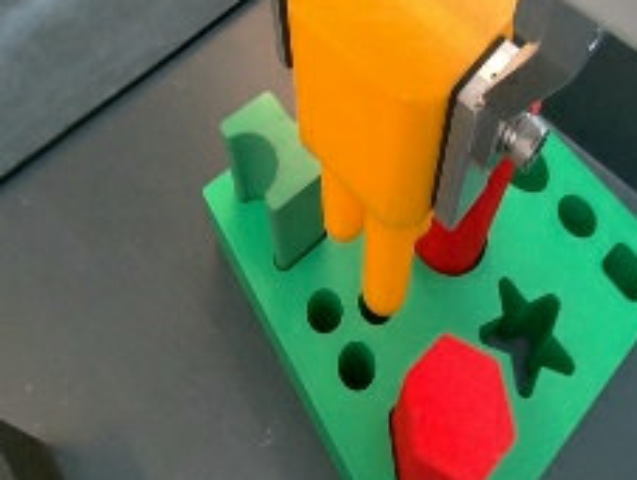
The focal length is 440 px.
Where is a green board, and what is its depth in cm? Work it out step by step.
Position in the image: (556, 232)
Edge pixels: (300, 391), (633, 217)
Span in the image = √((633 − 300)² + (391 − 217)²) = 376 px
Real span ≈ 23.8 cm
Distance = focal length × real span / span in the image = 440 × 23.8 / 376 = 27.9 cm
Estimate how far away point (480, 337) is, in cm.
27.1
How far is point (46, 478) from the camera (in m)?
0.243
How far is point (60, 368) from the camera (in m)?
0.293
